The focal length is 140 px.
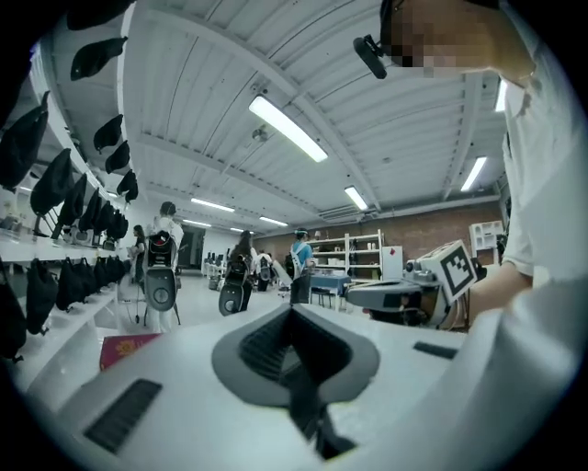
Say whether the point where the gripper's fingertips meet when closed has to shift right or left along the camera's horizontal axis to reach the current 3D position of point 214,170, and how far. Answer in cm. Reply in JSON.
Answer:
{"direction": "left", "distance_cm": 148.1}

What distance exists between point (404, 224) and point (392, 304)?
4.568m

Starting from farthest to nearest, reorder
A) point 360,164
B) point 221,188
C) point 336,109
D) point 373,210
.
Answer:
point 373,210 → point 221,188 → point 360,164 → point 336,109

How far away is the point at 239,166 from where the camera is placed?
8.081 ft

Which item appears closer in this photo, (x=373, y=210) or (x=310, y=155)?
(x=310, y=155)

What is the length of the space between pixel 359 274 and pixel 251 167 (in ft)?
12.952

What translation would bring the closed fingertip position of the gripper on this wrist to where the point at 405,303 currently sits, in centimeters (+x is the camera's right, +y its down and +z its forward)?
(13.5, 3.2, 2.8)

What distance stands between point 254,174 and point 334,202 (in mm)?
2469

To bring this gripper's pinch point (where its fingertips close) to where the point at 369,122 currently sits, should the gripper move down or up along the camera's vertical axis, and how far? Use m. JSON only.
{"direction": "up", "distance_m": 1.581}

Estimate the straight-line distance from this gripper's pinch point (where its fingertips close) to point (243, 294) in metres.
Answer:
1.914

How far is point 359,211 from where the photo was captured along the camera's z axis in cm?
395.3

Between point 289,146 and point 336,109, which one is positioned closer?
point 336,109

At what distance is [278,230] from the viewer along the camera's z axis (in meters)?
5.086

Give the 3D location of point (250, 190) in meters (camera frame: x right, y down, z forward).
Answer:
(-1.120, -1.181, 3.430)

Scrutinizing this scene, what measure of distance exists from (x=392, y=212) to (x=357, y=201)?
1.534 m

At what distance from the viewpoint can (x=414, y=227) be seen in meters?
3.219

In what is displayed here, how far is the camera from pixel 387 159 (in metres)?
2.037

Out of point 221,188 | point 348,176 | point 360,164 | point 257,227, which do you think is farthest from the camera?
point 257,227

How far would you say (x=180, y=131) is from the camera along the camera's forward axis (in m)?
1.461

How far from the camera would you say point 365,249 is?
3845 millimetres

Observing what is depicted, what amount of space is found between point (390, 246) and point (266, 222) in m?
4.015

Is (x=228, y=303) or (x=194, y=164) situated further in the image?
(x=194, y=164)

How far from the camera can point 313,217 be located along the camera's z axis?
15.724 ft

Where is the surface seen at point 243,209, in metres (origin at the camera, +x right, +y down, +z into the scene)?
(-1.711, -0.931, 4.598)

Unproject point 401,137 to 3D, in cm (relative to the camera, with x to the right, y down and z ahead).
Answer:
(163.1, -149.5, 151.5)

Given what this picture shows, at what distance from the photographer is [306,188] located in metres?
3.307

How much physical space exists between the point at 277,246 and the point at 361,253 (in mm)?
2852
